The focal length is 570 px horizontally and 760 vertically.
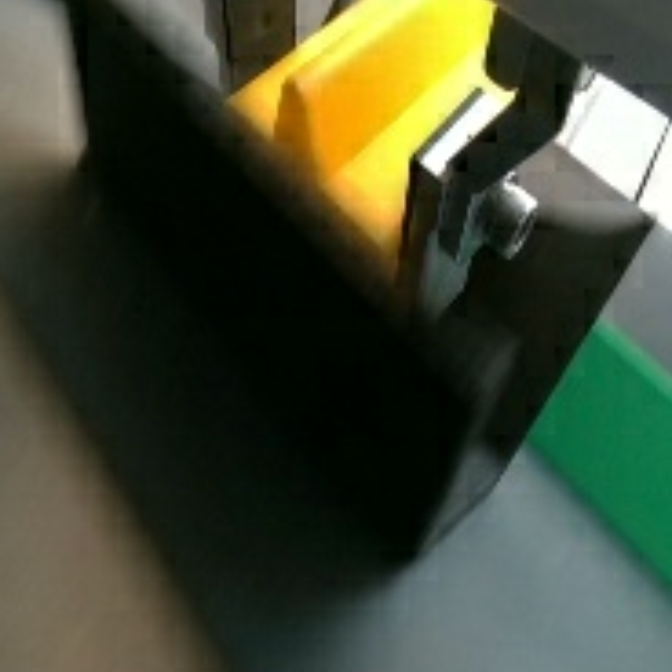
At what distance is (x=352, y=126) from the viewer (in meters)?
0.13

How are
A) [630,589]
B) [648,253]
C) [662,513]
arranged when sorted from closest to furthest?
[630,589] → [662,513] → [648,253]

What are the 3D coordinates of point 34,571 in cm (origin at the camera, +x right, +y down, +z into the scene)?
(-3.3, 1.9, 6.1)

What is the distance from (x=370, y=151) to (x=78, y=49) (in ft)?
0.23

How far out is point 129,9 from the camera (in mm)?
113

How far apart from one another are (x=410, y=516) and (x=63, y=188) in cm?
10.0

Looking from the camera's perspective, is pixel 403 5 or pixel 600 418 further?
pixel 600 418

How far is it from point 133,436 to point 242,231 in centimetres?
3.5

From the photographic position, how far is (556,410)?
252mm

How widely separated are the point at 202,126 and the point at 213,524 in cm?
5.4

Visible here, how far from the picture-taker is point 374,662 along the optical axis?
0.09m

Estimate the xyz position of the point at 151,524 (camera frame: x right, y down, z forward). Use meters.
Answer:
(-0.025, 0.019, 0.078)

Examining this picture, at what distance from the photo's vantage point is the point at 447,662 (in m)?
0.10

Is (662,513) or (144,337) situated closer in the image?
(144,337)

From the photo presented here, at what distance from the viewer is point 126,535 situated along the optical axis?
73mm

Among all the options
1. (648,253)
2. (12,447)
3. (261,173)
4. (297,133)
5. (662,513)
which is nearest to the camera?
(12,447)

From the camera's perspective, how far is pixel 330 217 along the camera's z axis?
0.09 meters

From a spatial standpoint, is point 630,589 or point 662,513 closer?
point 630,589

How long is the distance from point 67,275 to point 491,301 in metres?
0.12

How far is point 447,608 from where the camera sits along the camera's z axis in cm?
11.4

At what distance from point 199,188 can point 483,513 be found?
0.11 m

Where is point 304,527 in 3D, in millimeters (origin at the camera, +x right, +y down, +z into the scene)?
(-6, 25, 101)

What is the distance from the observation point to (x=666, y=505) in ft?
0.76
